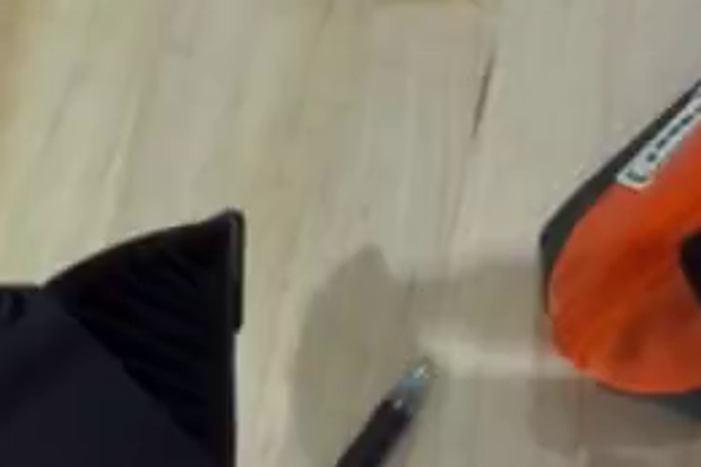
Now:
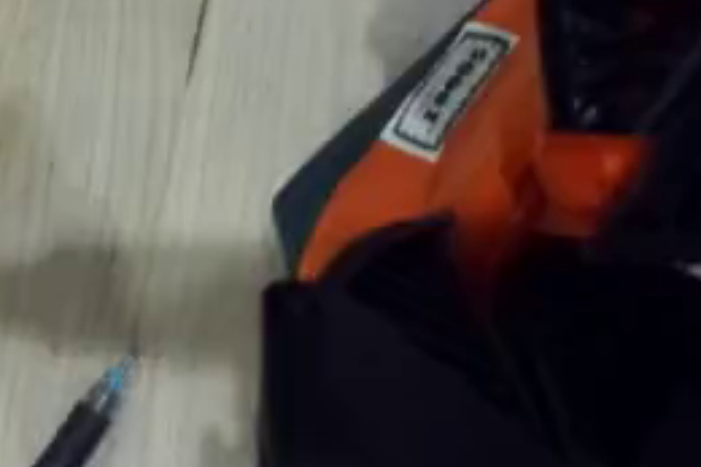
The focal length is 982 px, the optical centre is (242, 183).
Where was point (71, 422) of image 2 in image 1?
[377, 415]
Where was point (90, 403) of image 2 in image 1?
[392, 401]
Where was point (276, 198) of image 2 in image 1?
[546, 239]
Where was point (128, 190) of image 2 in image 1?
[424, 231]
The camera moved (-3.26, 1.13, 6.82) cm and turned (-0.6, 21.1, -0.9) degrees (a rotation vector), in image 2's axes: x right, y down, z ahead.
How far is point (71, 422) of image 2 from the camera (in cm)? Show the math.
In image 1: (377, 415)
Lens distortion: small
Corrected for the turn = (377, 415) rotated by (0.6, -21.1, 0.9) degrees = (7, 407)
Shift in x = 7 - 71 = -64 px
Pixels from centre = 7 - 242 = -235 px
Depth = (focal length · move right - pixels from centre · move ahead) / shift = (982 · (-3.26) - (-235) · 6.82) / (-64) = (-3201.32 - (-1602.7)) / (-64) = -1598.62 / (-64) = 25.0 cm
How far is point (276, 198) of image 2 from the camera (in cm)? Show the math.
In image 1: (546, 239)
Lens distortion: small
Corrected for the turn = (546, 239) rotated by (0.6, -21.1, 0.9) degrees = (174, 228)
Shift in x = 174 - 276 = -102 px
Pixels from centre = 174 - 242 = -68 px
Depth = (focal length · move right - pixels from centre · move ahead) / shift = (982 · (-3.26) - (-68) · 6.82) / (-102) = (-3201.32 - (-463.76)) / (-102) = -2737.56 / (-102) = 26.8 cm
